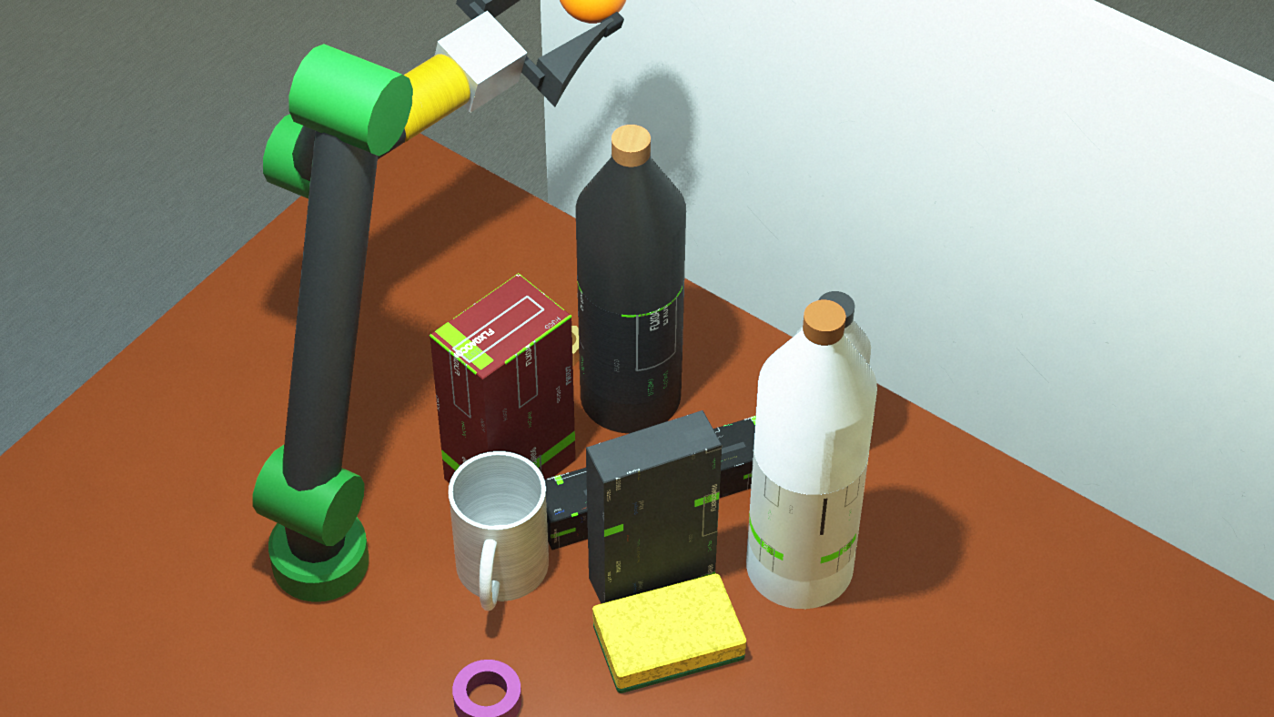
1. Tell me the distance from the viewpoint to the surface at x=977, y=174. [meters] Round it. Leave out the unit.
2.1
2. What's the range from the camera to the surface at x=709, y=275? [meters] Round it. Leave out the unit.
2.5
3. How much distance separates the camera from the box at pixel x=653, y=507? [meters] Round it. Leave out the unit.
1.8
4. Along the viewing direction, how far away is the bottle at pixel x=631, y=288? [meters] Round it. Leave out the unit.
1.8
5. does the surface at x=887, y=398 exceed 0.99 metres in distance from the camera
(Y/N)
Y
